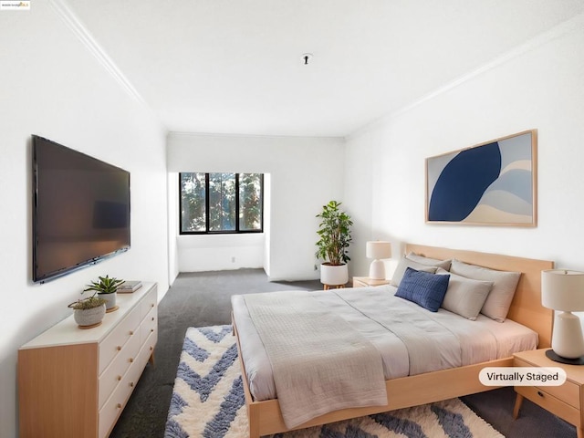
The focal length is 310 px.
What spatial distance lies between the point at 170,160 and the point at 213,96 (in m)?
2.17

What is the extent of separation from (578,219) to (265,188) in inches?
216

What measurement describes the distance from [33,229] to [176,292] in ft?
11.9

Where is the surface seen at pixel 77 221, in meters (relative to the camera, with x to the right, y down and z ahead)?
(-1.43, 0.02, 2.04)

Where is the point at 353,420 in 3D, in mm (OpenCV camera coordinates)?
(410, 1338, 2043)

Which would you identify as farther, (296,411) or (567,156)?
(567,156)

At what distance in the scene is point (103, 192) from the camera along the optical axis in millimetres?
2449

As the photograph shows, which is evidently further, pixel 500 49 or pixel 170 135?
pixel 170 135

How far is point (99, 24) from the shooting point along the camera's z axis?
2.15 m

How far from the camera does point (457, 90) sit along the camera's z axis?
312 centimetres

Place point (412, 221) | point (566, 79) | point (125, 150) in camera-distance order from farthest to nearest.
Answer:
point (412, 221) > point (125, 150) > point (566, 79)

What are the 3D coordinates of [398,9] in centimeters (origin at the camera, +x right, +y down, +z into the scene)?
(70, -137, 201)

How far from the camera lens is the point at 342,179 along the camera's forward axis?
19.4 feet

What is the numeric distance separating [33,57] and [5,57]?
0.77 feet

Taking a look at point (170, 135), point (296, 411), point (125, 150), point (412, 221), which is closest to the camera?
point (296, 411)

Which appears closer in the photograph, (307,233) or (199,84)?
(199,84)

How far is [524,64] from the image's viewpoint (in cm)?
246

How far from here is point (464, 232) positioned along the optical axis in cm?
307

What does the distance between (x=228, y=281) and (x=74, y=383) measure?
4.25 metres

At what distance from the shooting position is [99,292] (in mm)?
2092

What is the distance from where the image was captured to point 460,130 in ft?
10.2

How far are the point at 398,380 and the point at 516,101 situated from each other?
2.39 m

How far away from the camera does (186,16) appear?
208 centimetres
